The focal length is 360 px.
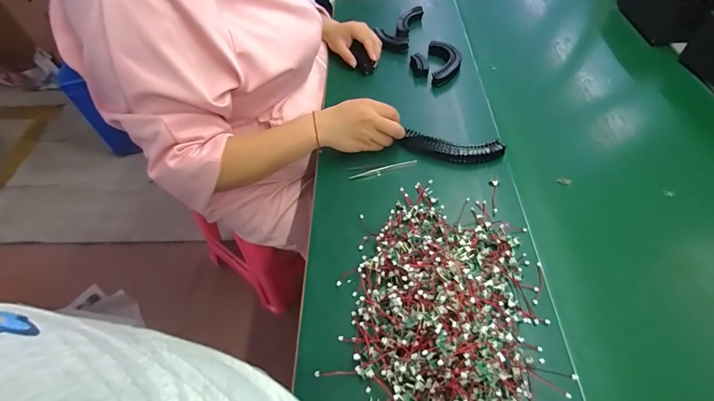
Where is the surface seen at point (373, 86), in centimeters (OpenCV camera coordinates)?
(3.3, -22.7, 71.6)

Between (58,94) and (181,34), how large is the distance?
214.0 centimetres

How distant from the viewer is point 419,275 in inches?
16.41

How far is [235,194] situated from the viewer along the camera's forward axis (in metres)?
0.733

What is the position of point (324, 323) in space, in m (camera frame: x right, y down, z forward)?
(-0.039, 0.147, 0.432)

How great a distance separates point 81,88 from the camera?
139.5cm

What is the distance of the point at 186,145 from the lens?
0.522m

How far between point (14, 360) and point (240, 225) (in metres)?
0.641

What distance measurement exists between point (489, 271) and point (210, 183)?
0.418 m

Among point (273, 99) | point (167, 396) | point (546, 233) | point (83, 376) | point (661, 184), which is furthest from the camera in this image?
point (546, 233)

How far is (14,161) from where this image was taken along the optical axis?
67.17 inches

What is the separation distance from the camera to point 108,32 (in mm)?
433

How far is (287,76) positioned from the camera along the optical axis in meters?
0.606

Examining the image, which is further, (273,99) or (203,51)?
(273,99)

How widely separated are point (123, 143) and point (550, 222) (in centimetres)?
184.7

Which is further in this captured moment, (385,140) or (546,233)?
(546,233)

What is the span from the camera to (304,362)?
0.405m

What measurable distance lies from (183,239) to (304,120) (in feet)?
3.639

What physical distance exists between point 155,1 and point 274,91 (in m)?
0.210

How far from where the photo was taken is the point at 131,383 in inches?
6.60

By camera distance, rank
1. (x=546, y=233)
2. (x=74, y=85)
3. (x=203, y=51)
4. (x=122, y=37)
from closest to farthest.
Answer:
1. (x=122, y=37)
2. (x=203, y=51)
3. (x=546, y=233)
4. (x=74, y=85)

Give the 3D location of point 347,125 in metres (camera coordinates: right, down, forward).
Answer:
(-0.014, -0.112, 0.538)

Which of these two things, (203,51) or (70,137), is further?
(70,137)
